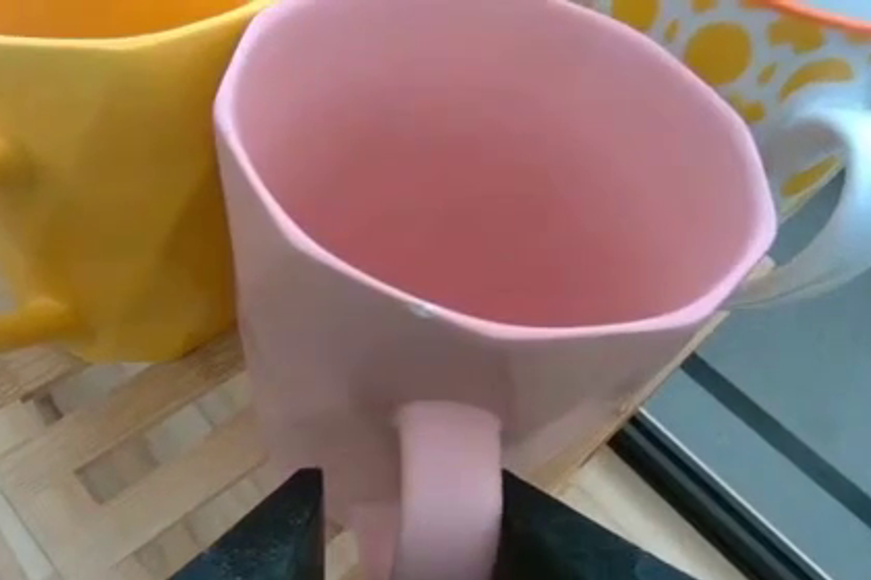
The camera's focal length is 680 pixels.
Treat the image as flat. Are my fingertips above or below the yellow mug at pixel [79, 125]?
Below

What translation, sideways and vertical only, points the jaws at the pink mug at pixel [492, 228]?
2.1 centimeters right / 3.4 centimeters up

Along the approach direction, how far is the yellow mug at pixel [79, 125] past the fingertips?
Around 2.6 centimeters

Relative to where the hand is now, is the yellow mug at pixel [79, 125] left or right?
Left

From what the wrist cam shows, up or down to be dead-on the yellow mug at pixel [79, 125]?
Up

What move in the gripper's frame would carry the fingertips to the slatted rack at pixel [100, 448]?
7.4 centimeters left / 2.2 centimeters down / 6.0 centimeters forward

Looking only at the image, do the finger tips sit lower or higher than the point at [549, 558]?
Higher

